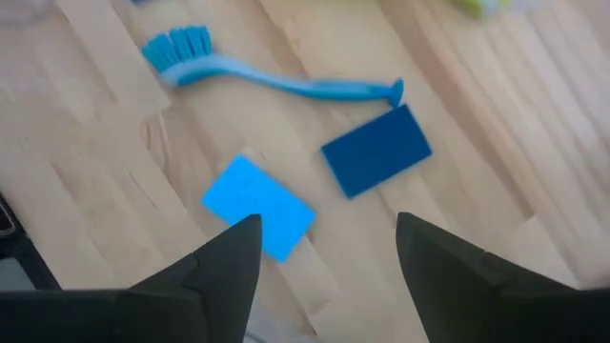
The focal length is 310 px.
- In a y-up frame laid over the photo, is the y component of the offset vector from the light blue flat rectangular sponge at pixel <257, 207> toward the dark blue rectangular sponge at pixel <376, 151> positive or negative?
- positive
- Would shifting the gripper to the right, as the camera sees it, shrink its sideways misalignment with the light blue flat rectangular sponge at pixel <257, 207>?
- no
- If the photo were a map with north at the top, would the light blue flat rectangular sponge at pixel <257, 207> be north of the dark blue rectangular sponge at pixel <376, 151>?
- no
- Shifting the gripper to the camera's left: is that moving closer to the light blue flat rectangular sponge at pixel <257, 207>?
- yes
